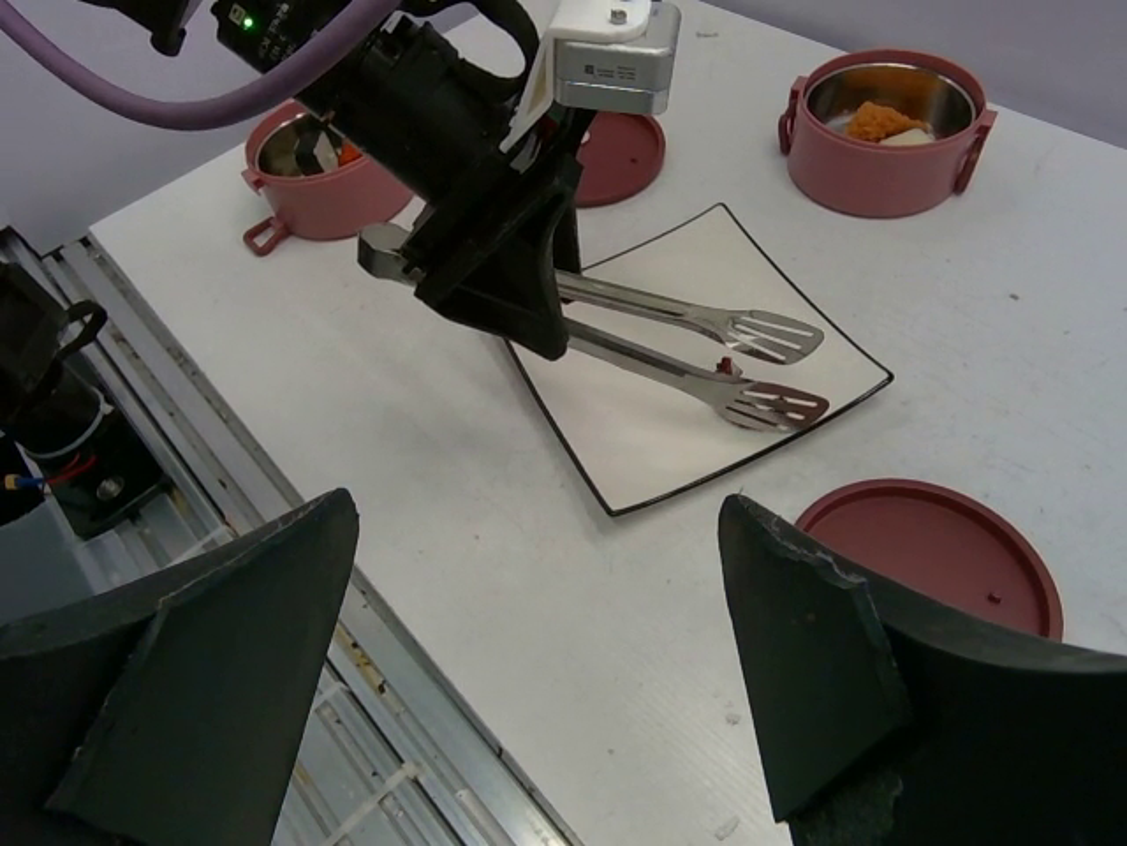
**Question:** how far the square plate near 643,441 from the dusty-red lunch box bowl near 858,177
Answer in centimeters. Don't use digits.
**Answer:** twenty-nine centimetres

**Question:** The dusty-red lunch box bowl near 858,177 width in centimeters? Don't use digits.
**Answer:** sixteen centimetres

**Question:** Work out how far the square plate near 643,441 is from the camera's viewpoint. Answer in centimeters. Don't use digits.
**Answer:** forty-seven centimetres

